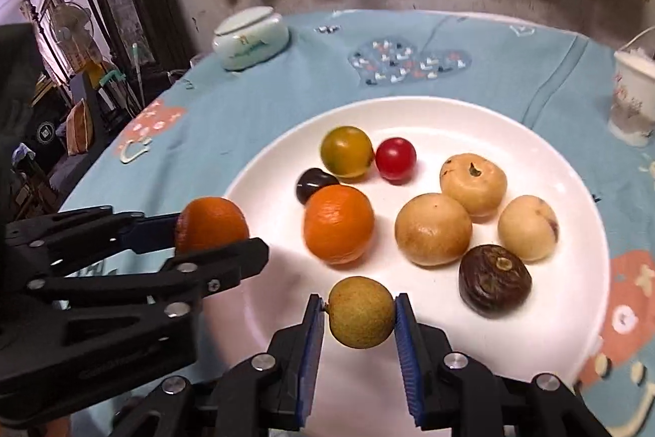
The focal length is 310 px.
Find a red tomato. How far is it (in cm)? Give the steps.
Pixel: (396, 156)
Endpoints: (396, 137), (396, 181)
Apparent span = 181 - 137 = 44 px
Real span ~ 3.2 cm
Depth = focal length * real span / apparent span = 310 * 3.2 / 44 = 22.5 cm
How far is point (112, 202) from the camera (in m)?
0.29
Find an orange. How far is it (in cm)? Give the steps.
Pixel: (338, 215)
Endpoints: (339, 185), (339, 263)
Apparent span = 263 - 185 = 78 px
Real span ~ 4.5 cm
Depth = focal length * real span / apparent span = 310 * 4.5 / 78 = 17.9 cm
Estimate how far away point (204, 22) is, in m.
1.14
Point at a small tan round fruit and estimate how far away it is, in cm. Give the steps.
Pixel: (433, 226)
Endpoints: (394, 230), (472, 230)
Apparent span = 472 - 394 = 78 px
Real span ~ 4.5 cm
Depth = focal length * real span / apparent span = 310 * 4.5 / 78 = 17.9 cm
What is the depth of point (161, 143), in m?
0.35
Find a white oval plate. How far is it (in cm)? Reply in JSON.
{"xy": [360, 417], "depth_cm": 12.7}
